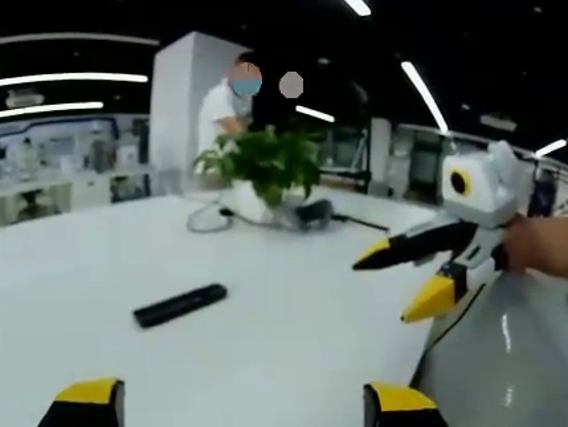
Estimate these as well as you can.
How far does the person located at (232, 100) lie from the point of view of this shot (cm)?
The camera is 164.6 centimeters from the person located at (232, 100).

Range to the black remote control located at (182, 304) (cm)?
36.4 centimeters or so.

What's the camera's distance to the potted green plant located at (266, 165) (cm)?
About 75.7 centimeters.

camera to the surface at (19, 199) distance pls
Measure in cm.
Looks like 205.0 centimeters.

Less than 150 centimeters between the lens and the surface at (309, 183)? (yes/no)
Yes

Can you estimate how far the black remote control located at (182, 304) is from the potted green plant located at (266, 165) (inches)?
Approximately 18.9 inches.

